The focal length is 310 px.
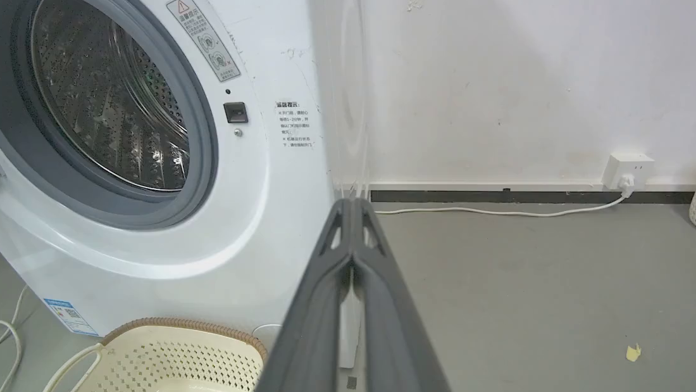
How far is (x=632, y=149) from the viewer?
0.801 meters

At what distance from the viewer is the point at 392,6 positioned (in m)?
0.693

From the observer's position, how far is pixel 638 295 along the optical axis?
0.642m

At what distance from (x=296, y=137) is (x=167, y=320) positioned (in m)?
0.412

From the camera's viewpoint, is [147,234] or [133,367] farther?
[133,367]

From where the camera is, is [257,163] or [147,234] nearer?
[257,163]

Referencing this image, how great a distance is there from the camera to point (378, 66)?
76.7cm

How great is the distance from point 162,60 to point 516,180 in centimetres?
89.5

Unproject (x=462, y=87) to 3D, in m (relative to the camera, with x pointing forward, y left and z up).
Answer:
(0.770, -0.288, 0.275)

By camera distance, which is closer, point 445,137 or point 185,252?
point 185,252

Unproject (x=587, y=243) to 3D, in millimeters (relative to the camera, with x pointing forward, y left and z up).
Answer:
(777, -607, -120)

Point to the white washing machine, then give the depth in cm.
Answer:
(270, 174), 33.6 cm

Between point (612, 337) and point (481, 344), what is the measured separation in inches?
9.75

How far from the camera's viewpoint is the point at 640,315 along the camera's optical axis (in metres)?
0.606

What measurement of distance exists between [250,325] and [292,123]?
368 mm

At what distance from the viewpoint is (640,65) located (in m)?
0.696

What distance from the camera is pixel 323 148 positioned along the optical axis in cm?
31.2

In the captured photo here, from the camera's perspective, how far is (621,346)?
1.838 ft

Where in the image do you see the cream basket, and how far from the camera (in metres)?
[150,358], 0.535 metres
